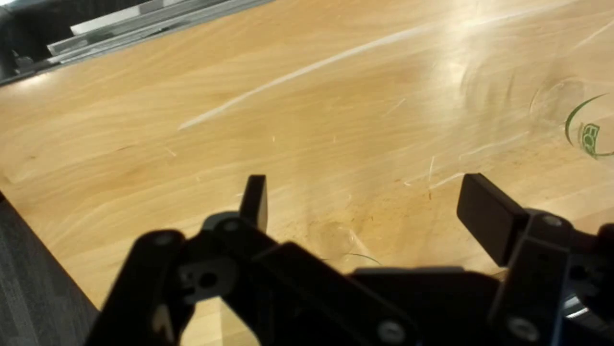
Of the pair pixel x=383, y=222 and pixel x=84, y=138, the one farther out is pixel x=383, y=222.
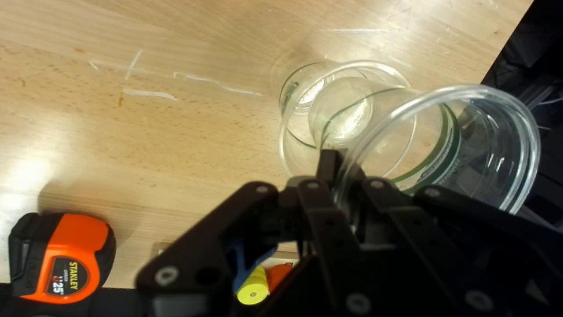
Of the pair pixel x=340, y=16 and pixel x=117, y=244, the one farther out is pixel x=117, y=244.
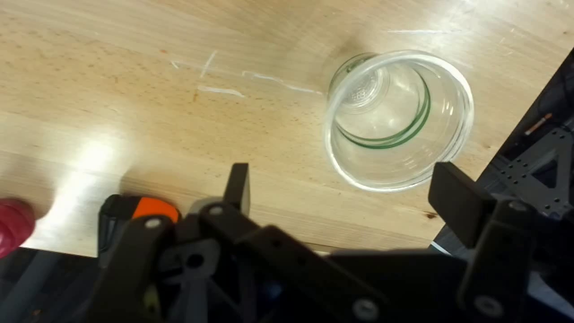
Of the pair pixel x=367, y=177 and pixel x=103, y=308, the one farther out is pixel x=367, y=177.
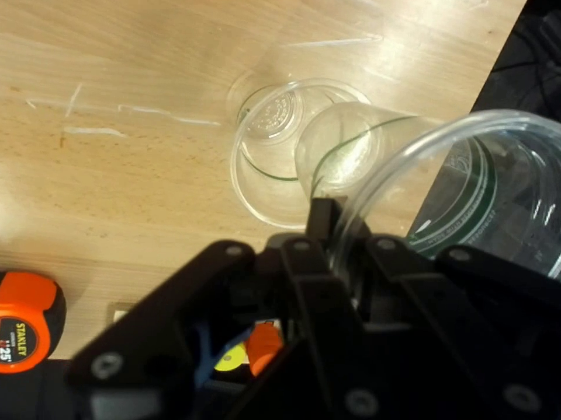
Of the pair pixel x=530, y=335 and pixel x=27, y=37, the one farther out is pixel x=27, y=37.
